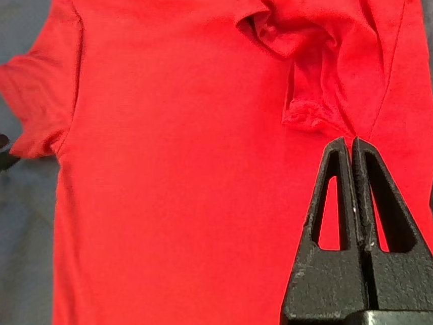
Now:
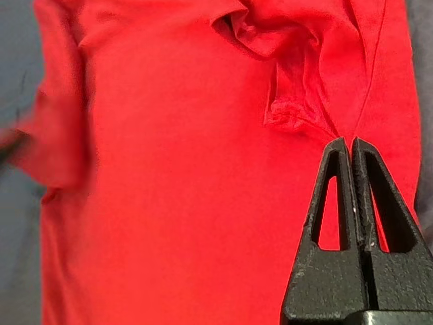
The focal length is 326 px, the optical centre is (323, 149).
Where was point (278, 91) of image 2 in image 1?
[296, 91]
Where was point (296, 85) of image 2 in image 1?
[314, 85]
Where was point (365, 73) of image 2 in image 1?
[383, 75]
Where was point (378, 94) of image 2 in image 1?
[395, 95]
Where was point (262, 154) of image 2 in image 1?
[278, 151]
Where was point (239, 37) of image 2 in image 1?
[261, 37]
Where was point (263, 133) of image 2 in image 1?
[279, 131]
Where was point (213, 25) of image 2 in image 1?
[237, 25]
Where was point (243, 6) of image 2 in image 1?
[266, 8]
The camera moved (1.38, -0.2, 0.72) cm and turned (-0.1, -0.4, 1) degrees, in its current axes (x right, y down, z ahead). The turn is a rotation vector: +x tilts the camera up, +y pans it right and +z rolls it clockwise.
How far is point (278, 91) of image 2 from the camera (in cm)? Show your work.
Same point in image 1: (296, 91)
Lens distortion: small
Without the rotation = (296, 91) rotated by (0.1, 0.4, -1) degrees = (297, 91)
Parallax in x = 297 − 278 = 19 px
Pixels from centre = 297 − 323 = -26 px
Depth = (focal length × move right − pixels from centre × move ahead) ÷ parallax = (326 × 1.38 − (-26) × 0.72) ÷ 19 = (449.88 − (-18.72)) ÷ 19 = 468.6 ÷ 19 = 24.7 cm
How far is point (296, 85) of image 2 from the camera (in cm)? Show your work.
Same point in image 1: (314, 85)
Lens distortion: small
Without the rotation = (314, 85) rotated by (0.1, 0.4, -1) degrees = (315, 85)
Parallax in x = 315 − 296 = 19 px
Pixels from centre = 315 − 323 = -8 px
Depth = (focal length × move right − pixels from centre × move ahead) ÷ parallax = (326 × 1.38 − (-8) × 0.72) ÷ 19 = (449.88 − (-5.76)) ÷ 19 = 455.64 ÷ 19 = 24.0 cm
